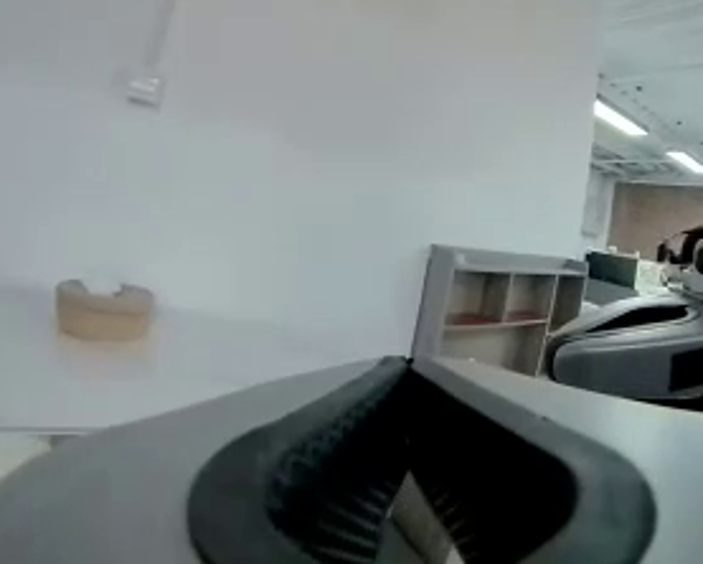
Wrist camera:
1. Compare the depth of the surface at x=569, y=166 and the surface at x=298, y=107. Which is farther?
Probably the surface at x=569, y=166.
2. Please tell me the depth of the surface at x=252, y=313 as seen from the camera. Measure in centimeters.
It's 120 cm away.
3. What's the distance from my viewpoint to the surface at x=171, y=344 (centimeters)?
The depth is 94 cm.
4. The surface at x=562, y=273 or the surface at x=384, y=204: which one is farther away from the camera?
I think the surface at x=562, y=273.
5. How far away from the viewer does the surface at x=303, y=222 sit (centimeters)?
Close to 119 cm.
